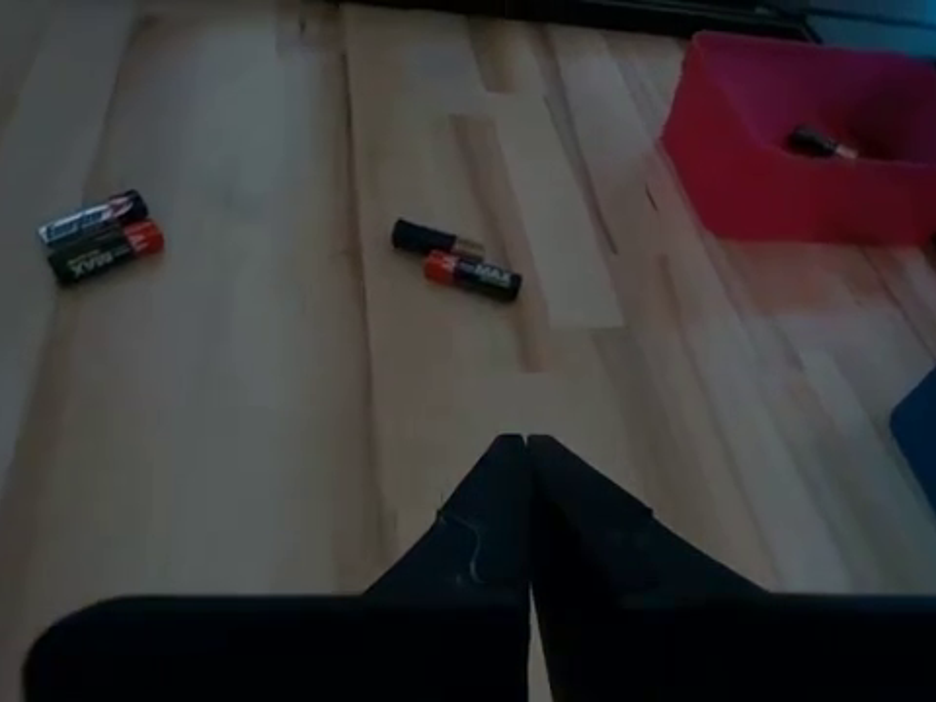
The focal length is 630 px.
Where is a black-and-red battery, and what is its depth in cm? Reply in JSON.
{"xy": [108, 234], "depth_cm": 28.9}
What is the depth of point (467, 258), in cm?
32.0
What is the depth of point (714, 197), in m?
0.380
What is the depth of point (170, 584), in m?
0.221
